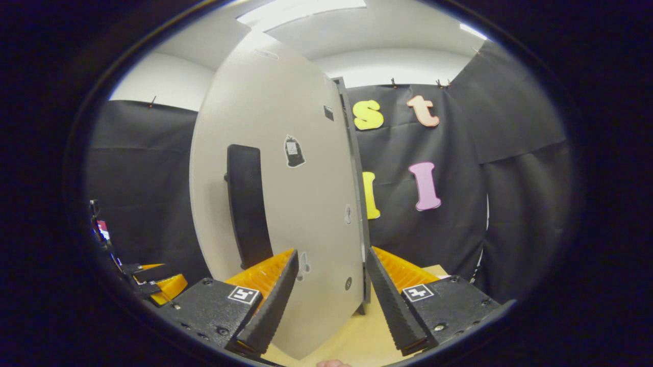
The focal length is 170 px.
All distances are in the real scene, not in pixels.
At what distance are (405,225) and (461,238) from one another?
421mm

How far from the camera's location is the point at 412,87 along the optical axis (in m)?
0.81

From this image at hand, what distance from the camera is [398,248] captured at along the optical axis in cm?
83.5

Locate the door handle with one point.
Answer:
(247, 204)

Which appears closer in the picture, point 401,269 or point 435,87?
point 401,269

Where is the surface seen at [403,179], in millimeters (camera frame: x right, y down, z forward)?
(425, -52, 838)

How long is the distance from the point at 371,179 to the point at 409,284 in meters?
0.86

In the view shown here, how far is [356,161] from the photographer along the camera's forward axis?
44.3 cm

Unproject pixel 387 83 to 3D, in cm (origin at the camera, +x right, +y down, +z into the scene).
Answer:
(42.5, -82.7, 87.1)

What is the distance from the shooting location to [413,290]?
0.07m

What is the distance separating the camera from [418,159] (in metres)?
0.81

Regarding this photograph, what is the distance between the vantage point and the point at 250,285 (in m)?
0.08

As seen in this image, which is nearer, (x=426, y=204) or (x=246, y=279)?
(x=246, y=279)

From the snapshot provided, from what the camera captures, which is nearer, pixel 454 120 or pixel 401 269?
pixel 401 269

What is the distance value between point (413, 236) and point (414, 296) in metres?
0.91

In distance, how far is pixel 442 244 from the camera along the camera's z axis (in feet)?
2.45

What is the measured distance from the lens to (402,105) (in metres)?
0.84

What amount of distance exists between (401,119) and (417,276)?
1012 mm
